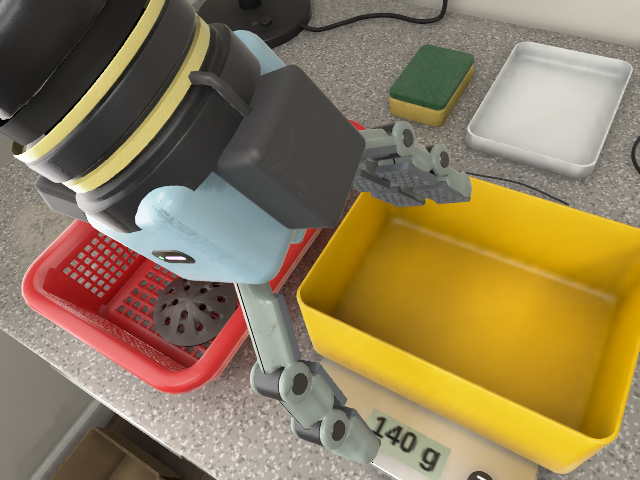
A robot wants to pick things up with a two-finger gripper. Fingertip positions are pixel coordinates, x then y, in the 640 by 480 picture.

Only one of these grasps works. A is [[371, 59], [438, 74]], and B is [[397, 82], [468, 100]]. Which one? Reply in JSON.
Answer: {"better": "B", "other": "finger_hits_object"}

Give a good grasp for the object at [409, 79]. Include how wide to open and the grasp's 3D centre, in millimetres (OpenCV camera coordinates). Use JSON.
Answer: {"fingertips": [[388, 94], [452, 122]], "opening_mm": 86, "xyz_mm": [111, -147, 566]}

